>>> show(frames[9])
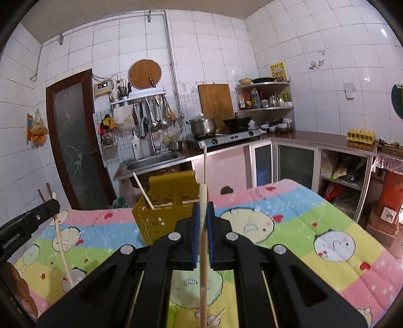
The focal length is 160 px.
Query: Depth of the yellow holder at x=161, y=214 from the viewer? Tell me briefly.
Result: Close to 0.269m.
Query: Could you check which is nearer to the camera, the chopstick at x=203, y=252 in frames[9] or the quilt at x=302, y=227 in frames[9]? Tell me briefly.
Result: The chopstick is closer.
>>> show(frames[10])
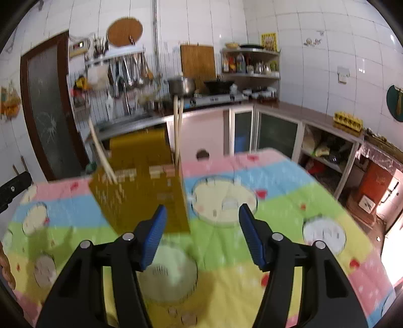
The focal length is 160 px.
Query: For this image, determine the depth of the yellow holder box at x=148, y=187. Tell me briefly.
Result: Roughly 0.209m.
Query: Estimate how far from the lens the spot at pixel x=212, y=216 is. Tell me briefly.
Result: Around 0.291m.
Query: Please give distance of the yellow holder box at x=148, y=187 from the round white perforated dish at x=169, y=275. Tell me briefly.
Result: They're about 0.141m apart.
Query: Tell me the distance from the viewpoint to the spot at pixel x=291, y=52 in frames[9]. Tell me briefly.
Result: Roughly 1.322m.
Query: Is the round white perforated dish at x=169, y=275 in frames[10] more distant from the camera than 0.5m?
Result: No.
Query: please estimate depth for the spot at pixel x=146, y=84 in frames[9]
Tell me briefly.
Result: That's 1.416m.
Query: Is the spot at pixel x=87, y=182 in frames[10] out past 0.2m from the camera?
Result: Yes.
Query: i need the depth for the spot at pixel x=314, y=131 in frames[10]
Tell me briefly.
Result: Roughly 1.070m from the viewpoint.
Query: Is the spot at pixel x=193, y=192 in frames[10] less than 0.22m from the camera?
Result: No.
